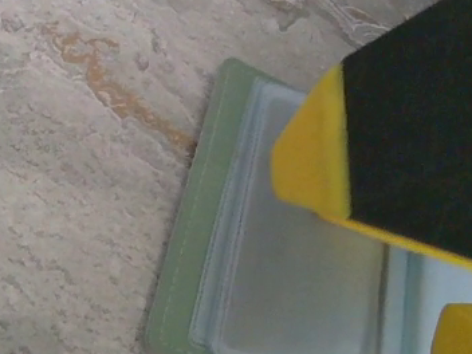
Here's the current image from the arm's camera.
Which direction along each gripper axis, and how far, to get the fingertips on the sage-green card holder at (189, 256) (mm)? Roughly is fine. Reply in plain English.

The hand-frame displacement from the fingertips to the sage-green card holder at (189, 256) is 6 mm to the right, 36 mm down and 67 mm forward.

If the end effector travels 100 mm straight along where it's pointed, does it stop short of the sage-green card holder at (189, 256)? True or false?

False.

